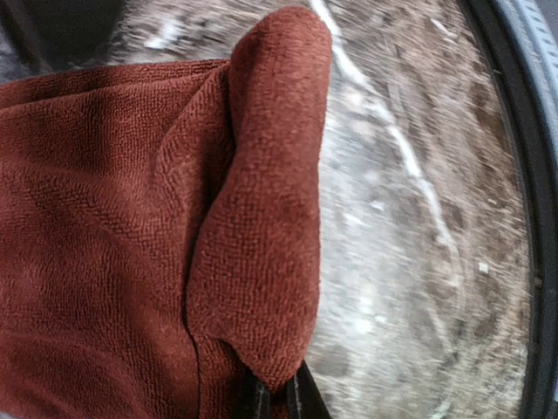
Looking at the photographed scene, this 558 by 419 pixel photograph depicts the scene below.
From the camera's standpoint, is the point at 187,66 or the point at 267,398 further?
the point at 187,66

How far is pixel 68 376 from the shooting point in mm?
82

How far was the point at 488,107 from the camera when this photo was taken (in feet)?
0.42

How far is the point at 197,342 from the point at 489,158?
6.24 inches

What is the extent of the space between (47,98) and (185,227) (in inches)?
3.20

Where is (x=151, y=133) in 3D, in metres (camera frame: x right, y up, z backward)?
(-0.041, 0.026, -0.093)

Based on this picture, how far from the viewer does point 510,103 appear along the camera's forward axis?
132 millimetres

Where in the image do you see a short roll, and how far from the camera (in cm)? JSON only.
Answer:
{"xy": [261, 218], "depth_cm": 7.6}

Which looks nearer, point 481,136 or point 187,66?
point 187,66

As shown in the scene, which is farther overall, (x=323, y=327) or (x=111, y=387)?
(x=323, y=327)

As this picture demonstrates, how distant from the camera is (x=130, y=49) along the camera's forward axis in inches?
4.15

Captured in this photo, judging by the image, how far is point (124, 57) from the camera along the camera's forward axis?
10.5 cm

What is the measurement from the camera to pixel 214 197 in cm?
9.2

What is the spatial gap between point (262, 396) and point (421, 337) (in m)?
0.09

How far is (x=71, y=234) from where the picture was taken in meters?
0.09

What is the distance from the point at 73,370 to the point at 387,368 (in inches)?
5.06

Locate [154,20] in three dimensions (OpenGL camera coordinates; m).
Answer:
(-0.052, 0.084, -0.107)

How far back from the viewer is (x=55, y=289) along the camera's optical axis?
0.08 meters
